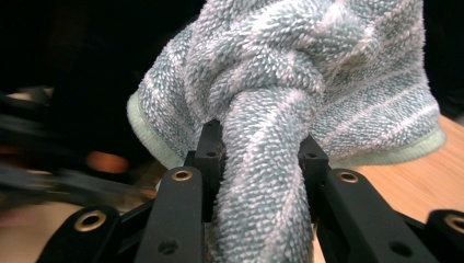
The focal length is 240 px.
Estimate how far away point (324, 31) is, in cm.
8.2
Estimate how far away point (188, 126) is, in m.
0.119
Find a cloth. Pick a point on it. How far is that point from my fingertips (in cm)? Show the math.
Where the fingertips would meet: pixel (250, 145), depth ~ 11.2 cm
Cloth: pixel (263, 181), depth ~ 7.0 cm
Ahead = object depth - fingertip depth = 7.0 - 11.2 = -4.2 cm
Right of the fingertips ~ 0.1 cm
Down from the fingertips ~ 0.8 cm
Distance = sqrt(ahead**2 + right**2 + down**2) = sqrt((-4.2)**2 + 0.1**2 + 0.8**2) = 4.3 cm
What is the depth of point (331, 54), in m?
0.086
